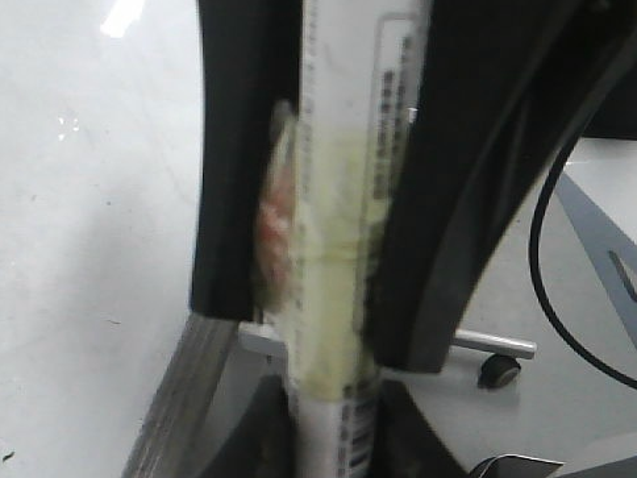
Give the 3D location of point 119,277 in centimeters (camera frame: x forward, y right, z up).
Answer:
(24.2, -7.4, -1.4)

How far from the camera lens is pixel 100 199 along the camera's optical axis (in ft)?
0.808

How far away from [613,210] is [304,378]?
379 millimetres

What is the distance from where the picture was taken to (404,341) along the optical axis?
9.5 cm

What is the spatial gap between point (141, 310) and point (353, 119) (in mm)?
183

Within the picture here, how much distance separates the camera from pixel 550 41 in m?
0.083

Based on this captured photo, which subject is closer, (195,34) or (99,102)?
(99,102)

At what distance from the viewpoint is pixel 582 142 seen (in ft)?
1.415

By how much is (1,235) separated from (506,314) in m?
1.091

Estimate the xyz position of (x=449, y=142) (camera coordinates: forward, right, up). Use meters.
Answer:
(0.085, 0.017, 0.013)

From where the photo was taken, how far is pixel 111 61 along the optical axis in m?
0.267

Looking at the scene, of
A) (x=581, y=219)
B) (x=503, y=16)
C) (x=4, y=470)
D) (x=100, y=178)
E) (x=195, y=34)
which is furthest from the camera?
(x=581, y=219)

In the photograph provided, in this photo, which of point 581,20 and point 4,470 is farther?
point 4,470

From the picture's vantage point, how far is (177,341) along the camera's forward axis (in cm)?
25.0

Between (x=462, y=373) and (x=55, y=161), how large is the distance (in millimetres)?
1007

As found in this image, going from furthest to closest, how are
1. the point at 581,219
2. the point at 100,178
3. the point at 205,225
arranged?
the point at 581,219 → the point at 100,178 → the point at 205,225

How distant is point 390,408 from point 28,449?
0.152m

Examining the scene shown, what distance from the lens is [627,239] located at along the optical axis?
16.50 inches

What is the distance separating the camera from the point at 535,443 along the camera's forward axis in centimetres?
107.5

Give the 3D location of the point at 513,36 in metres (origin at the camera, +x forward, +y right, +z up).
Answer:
(0.082, 0.025, 0.025)

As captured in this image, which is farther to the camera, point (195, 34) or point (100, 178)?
point (195, 34)

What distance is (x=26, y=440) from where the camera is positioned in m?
0.206

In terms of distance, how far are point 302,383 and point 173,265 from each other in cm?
16.9
